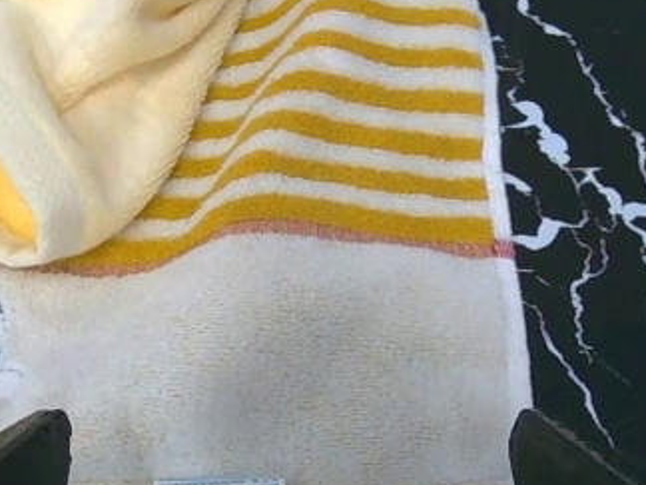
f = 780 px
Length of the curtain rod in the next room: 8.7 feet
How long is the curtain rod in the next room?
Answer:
The curtain rod in the next room is 8.7 feet long.
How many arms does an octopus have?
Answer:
An octopus has eight arms.
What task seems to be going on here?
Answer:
The gripper seems to be handling or folding cloth on a table.
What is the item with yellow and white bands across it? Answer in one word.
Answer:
Towel
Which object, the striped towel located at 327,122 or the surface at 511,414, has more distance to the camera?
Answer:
the striped towel located at 327,122
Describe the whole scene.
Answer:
A towel with a plain cream section and a yellow-and-white striped section lies on a black surface with white marble-like veins. A bunched, cream-colored fabric covers the upper left part of it. Two dark gripper tips show at the lower corners.
